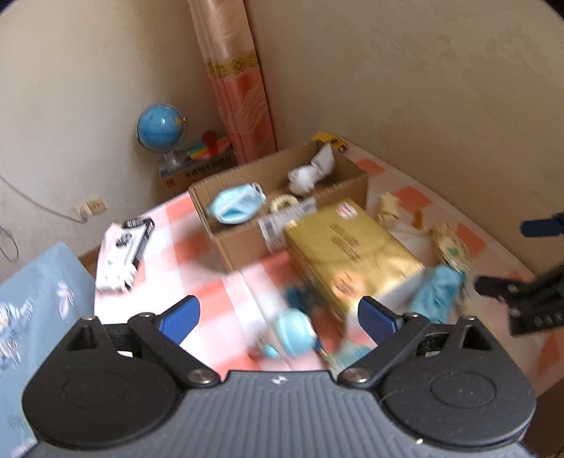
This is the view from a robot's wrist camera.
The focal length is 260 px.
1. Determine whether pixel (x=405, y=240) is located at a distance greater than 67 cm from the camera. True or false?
false
